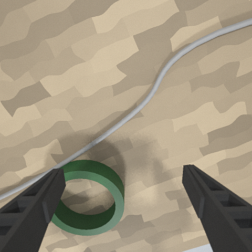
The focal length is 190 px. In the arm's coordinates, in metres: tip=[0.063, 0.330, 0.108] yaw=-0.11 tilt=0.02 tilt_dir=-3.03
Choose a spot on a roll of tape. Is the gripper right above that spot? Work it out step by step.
Roll of tape: at (91, 221)
Where the gripper would land: (126, 111)
Gap right in the image ≈ -0.047 m
Gap up in the image ≈ -0.145 m
Image right, in the arm's axes = (cos(yaw), sin(yaw)) = (cos(-0.11), sin(-0.11)) = (0.994, -0.110)
Image up, in the arm's axes = (-sin(yaw), cos(yaw)) = (0.110, 0.994)
Move = gap right × image right + gap up × image up = -0.047 × (0.994, -0.110) + (-0.145) × (0.110, 0.994) = (-0.063, -0.139) m
Target = tip + move = (0.063, 0.330) + (-0.063, -0.139) = (0.000, 0.191) m
Distance to move = √((-0.063)² + (-0.139)²) = 0.153 m
Lined up (within 0.02 m)? 0.153 ≥ 0.02, so no
